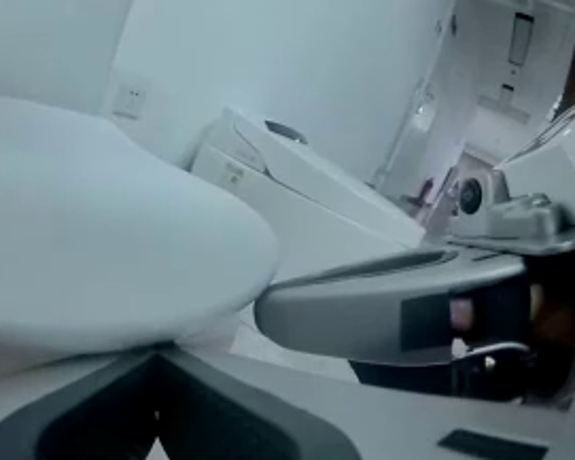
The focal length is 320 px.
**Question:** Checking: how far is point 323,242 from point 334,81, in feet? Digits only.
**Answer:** 3.3

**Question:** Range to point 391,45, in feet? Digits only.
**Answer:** 6.1

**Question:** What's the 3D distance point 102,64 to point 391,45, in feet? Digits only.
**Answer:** 6.3

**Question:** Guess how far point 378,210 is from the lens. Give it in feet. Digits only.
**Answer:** 2.6

